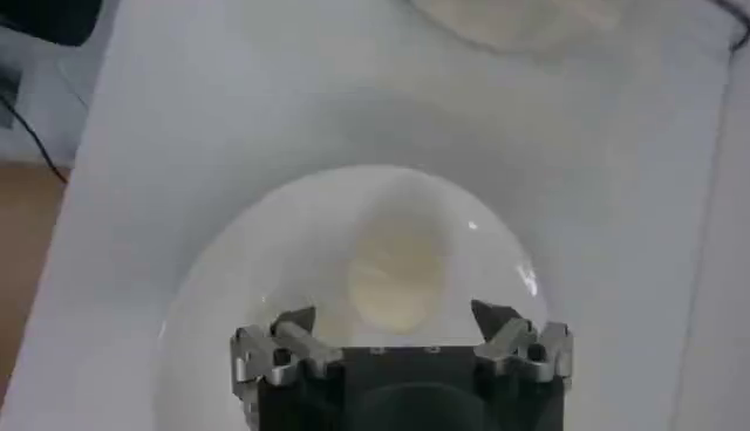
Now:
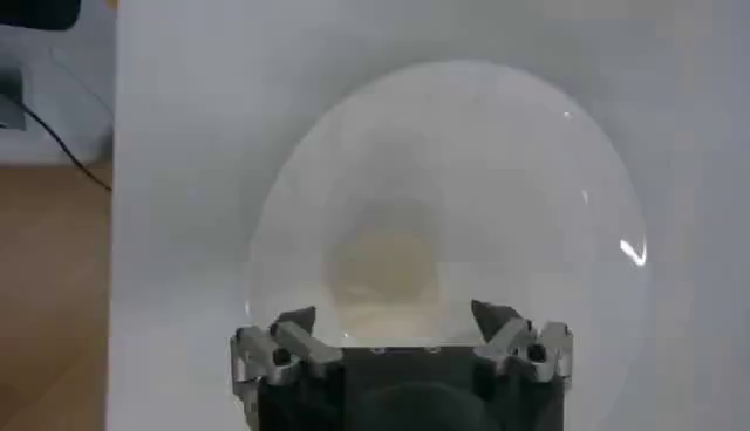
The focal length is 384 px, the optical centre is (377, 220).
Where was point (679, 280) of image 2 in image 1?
[584, 393]
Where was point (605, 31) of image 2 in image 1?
[541, 155]
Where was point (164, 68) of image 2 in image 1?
[127, 130]
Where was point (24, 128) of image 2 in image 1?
[9, 127]
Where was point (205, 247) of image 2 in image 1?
[128, 297]
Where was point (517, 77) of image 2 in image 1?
[448, 188]
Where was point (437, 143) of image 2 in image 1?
[367, 234]
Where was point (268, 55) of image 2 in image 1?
[226, 133]
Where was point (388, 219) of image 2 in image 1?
[308, 297]
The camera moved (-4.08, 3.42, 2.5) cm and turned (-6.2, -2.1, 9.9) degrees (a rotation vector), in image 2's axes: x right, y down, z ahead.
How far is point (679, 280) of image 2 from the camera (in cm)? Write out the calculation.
Same point in image 1: (584, 393)
Lens distortion: small
With the camera's turn undone = (584, 393) rotated by (6.2, 2.1, -9.9) degrees = (617, 310)
Parallax in x = 617 - 679 = -62 px
Pixels from centre = 617 - 377 = 240 px
Depth = (focal length * move right - pixels from centre * move ahead) / parallax = (384 * (-4.08) - 240 * 2.5) / (-62) = (-1566.72 - 600) / (-62) = -2166.72 / (-62) = 34.9 cm
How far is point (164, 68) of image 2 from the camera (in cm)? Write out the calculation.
Same point in image 1: (127, 130)
Lens distortion: small
With the camera's turn undone = (127, 130) rotated by (6.2, 2.1, -9.9) degrees = (125, 132)
Parallax in y = 132 - 68 = 64 px
Pixels from centre = 132 - 220 = -88 px
Depth = (focal length * move down - pixels from centre * move ahead) / parallax = (384 * 3.42 - (-88) * 2.5) / 64 = (1313.28 - (-220)) / 64 = 1533.28 / 64 = 24.0 cm
